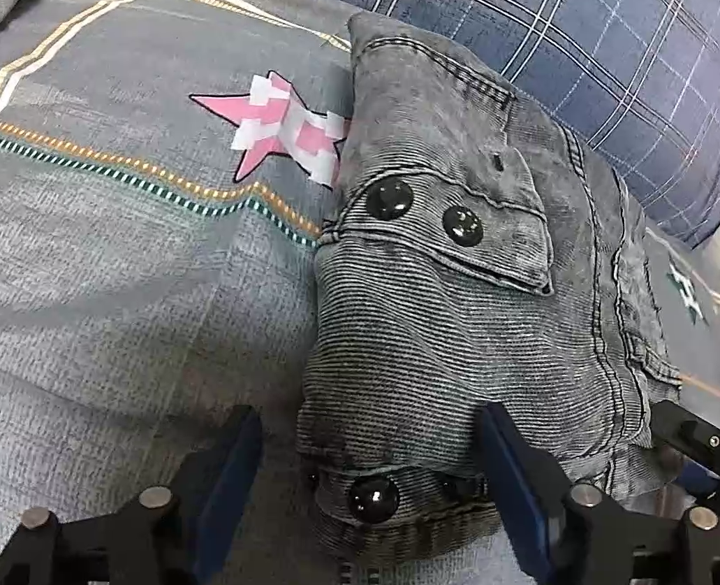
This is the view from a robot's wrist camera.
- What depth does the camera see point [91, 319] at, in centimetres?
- 12.1cm
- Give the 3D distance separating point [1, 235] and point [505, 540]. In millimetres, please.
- 233mm
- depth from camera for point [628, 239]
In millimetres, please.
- 200mm
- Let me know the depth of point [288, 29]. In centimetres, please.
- 27.0cm
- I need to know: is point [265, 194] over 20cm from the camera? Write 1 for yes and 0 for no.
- 0
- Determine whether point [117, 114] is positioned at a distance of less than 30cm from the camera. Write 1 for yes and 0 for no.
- 1
